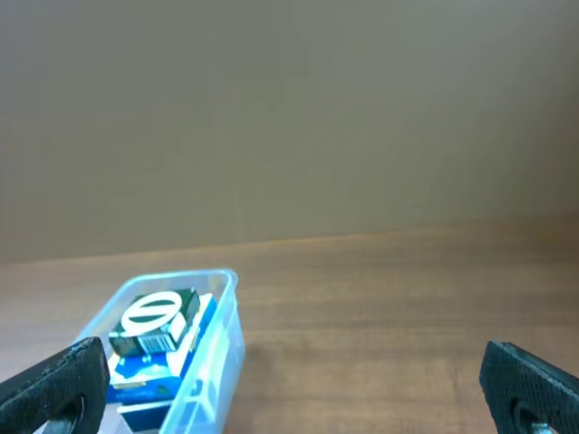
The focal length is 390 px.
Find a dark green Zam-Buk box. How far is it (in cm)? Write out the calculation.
Location: (152, 327)
Endpoints: (114, 327), (192, 318)
Size in pixels = √((192 − 114)² + (327 − 318)²) = 79 px
True size ≈ 7.0 cm
Distance from the camera = focal length × true size ÷ size in pixels = 390 × 7.0 ÷ 79 = 34.6 cm
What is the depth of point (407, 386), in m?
0.37
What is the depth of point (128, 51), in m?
0.57
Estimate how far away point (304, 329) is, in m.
0.47
